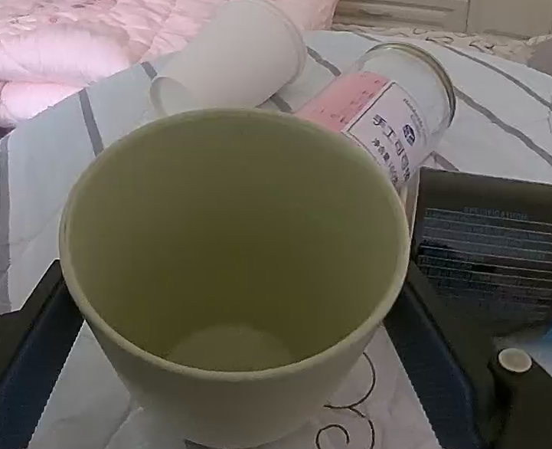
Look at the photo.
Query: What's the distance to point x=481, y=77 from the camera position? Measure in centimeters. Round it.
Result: 35 centimeters
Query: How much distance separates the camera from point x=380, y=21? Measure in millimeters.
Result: 1842 millimeters
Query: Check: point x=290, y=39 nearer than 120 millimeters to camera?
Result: no
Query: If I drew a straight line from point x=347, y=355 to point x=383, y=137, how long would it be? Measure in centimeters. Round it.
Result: 13 centimeters
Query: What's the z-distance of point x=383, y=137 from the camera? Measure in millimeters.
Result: 199 millimeters
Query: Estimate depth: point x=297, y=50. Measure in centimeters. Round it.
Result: 30 centimeters
